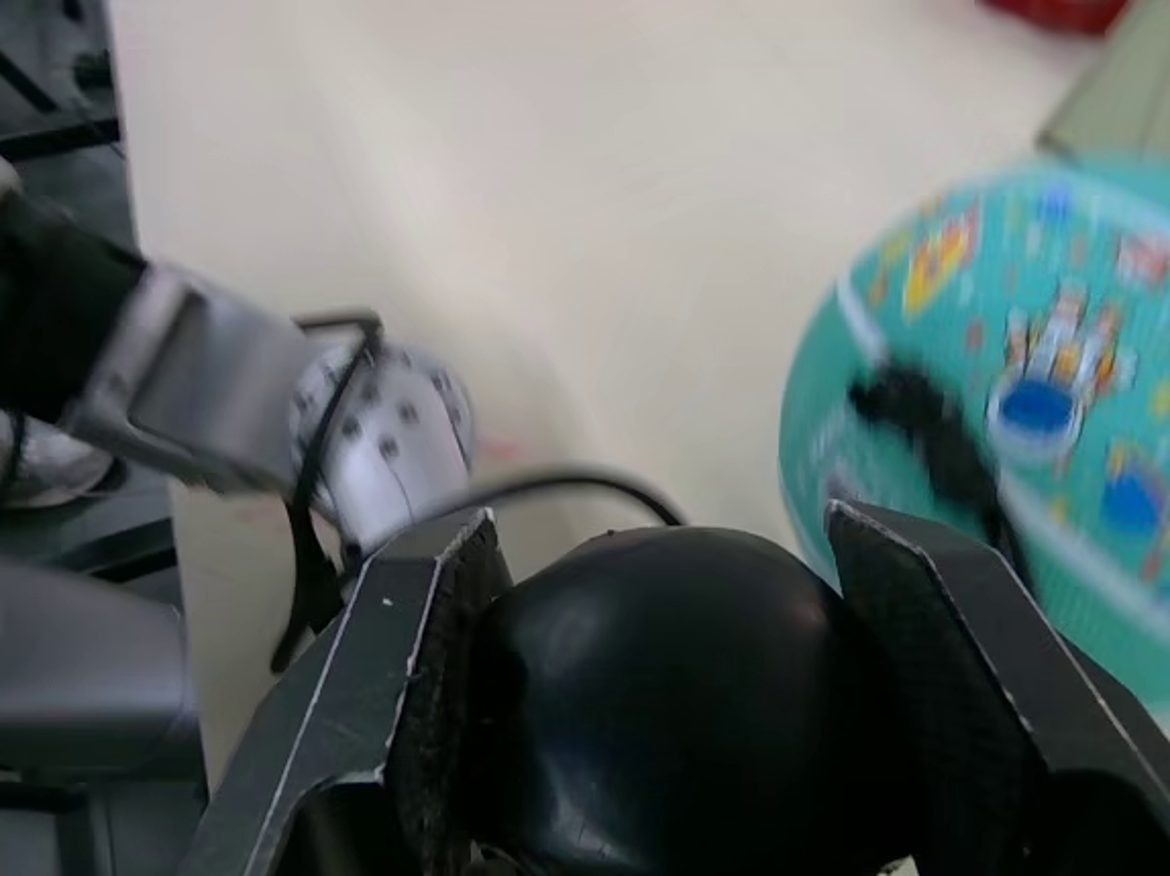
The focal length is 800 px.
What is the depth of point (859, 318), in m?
0.24
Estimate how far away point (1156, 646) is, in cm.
20.5
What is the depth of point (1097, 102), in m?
0.45
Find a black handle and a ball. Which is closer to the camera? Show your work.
Black handle: at (673, 714), depth ≈ 7.1 cm
Ball: at (1071, 386), depth ≈ 19.8 cm
Compare the depths: 7.1 < 19.8
Closer to the camera: black handle
